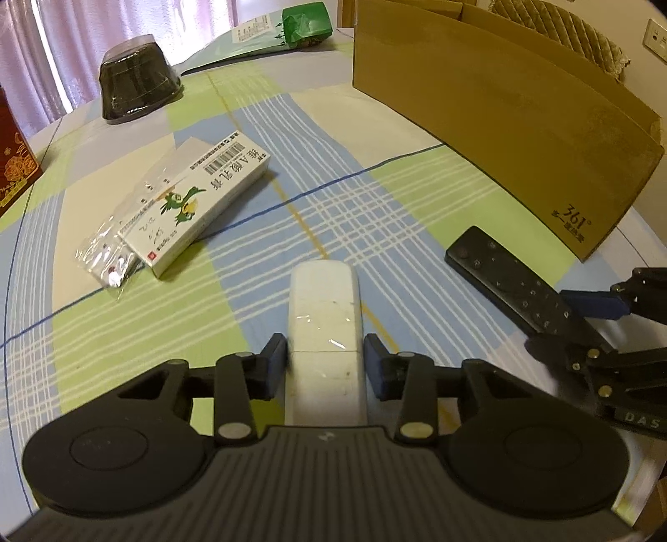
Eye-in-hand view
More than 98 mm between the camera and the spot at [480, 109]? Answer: Yes.
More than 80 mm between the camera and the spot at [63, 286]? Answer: Yes.
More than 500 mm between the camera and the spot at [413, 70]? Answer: No.
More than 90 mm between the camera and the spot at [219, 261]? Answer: Yes.
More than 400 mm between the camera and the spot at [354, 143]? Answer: No.
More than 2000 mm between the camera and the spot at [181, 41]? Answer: No.
